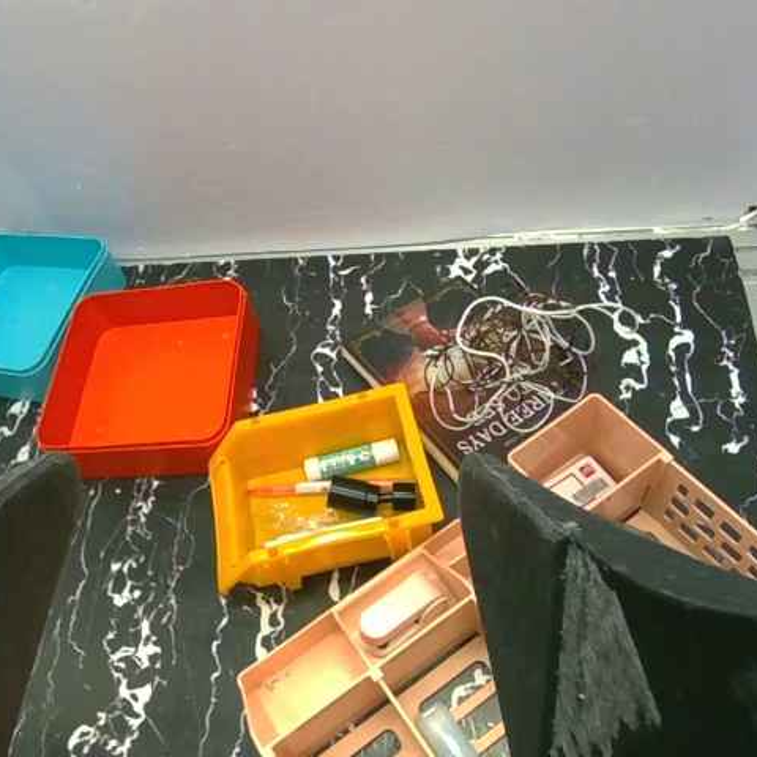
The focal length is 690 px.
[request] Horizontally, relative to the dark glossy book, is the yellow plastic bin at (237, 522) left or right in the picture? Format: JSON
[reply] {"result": "left"}
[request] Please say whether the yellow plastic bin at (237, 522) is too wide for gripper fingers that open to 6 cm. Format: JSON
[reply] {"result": true}
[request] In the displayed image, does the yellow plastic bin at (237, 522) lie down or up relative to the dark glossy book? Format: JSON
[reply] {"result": "down"}
